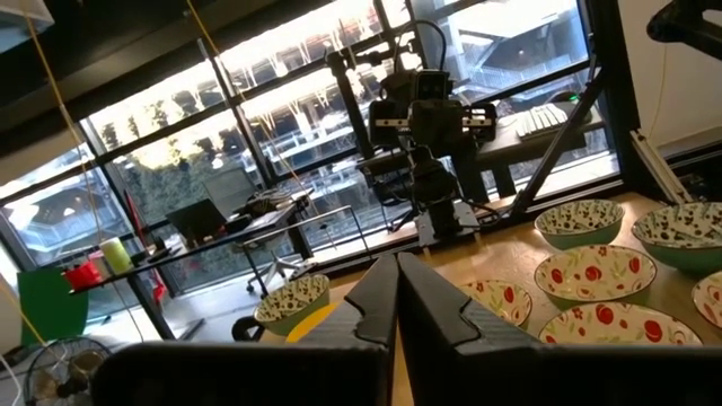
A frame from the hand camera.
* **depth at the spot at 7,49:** 273.0 cm.
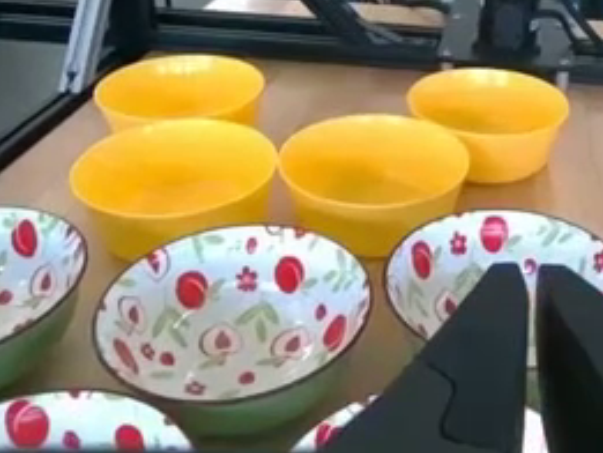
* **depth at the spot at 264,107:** 69.3 cm.
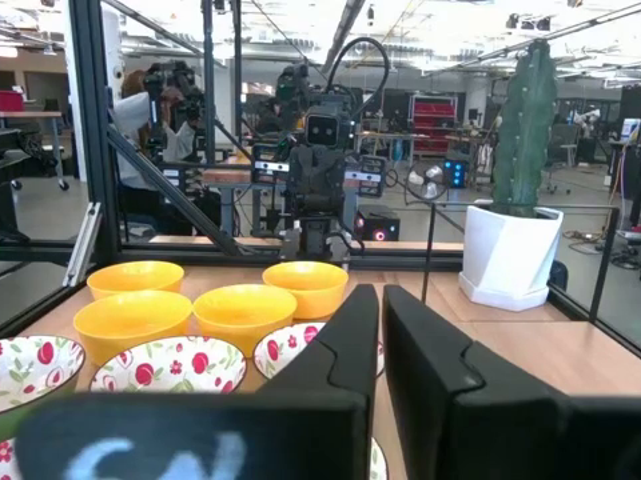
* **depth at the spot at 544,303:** 67.8 cm.
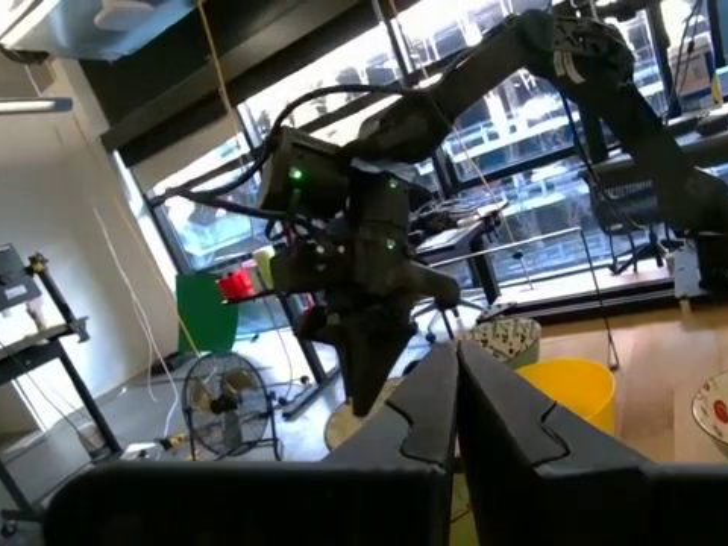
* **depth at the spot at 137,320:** 438.5 cm.
